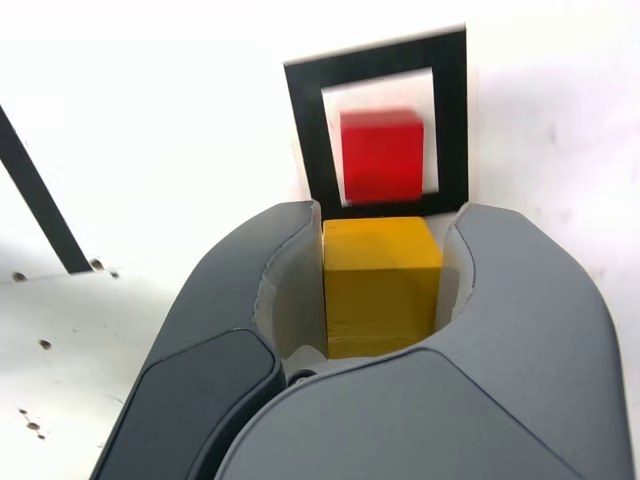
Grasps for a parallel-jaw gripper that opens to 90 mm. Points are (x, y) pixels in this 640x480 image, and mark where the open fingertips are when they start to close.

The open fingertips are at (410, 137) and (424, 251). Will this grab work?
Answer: No

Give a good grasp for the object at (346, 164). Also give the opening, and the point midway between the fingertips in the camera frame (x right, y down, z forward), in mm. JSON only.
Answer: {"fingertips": [[322, 156], [434, 147]], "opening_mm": 64, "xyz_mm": [35, -51, 224]}

